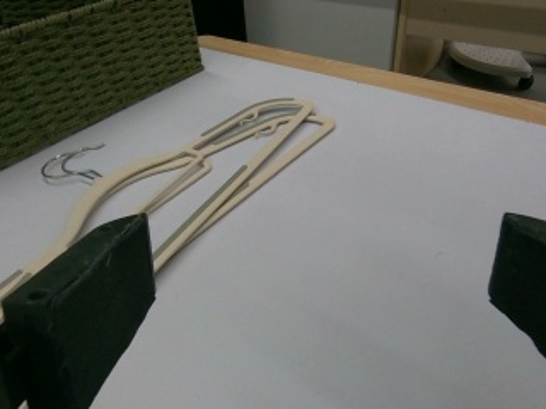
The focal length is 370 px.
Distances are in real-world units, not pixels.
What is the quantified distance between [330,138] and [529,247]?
0.316 metres

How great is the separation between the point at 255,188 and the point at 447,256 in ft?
0.547

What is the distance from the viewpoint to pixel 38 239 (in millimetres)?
315

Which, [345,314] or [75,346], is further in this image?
[345,314]

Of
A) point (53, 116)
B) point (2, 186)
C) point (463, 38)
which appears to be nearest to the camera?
point (2, 186)

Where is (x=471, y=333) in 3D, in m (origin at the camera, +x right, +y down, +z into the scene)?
(0.118, 0.076, 0.214)

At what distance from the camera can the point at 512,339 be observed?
0.208 m

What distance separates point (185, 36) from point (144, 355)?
0.427 metres

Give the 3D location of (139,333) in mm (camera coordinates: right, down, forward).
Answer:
(-85, 82, 239)

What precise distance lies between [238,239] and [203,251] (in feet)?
0.090

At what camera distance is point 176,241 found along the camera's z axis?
0.935ft

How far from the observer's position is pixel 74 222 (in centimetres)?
32.0

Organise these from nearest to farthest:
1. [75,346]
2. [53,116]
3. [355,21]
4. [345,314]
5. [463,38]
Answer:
[75,346] → [345,314] → [53,116] → [463,38] → [355,21]

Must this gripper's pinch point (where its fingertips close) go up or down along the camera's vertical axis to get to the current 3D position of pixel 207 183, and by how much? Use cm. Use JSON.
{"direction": "up", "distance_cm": 2.6}

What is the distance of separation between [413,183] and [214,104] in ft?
0.873

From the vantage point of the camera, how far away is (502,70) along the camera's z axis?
1576 mm

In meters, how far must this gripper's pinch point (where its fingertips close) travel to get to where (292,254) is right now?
0.164

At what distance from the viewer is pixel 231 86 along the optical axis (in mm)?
502

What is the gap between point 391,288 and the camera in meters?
0.243

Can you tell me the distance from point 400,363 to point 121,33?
0.450 metres

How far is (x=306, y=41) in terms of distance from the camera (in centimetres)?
161.4

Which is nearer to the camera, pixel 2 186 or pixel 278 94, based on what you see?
pixel 2 186

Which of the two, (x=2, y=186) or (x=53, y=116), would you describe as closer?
(x=2, y=186)

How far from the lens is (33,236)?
320mm

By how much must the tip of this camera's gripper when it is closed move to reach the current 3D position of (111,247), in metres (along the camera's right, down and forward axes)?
(-0.045, 0.002, -0.037)

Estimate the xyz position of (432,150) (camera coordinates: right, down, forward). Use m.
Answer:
(0.154, -0.052, 0.351)

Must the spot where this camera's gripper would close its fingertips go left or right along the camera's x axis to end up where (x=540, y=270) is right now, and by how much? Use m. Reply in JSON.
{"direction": "right", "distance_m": 0.043}
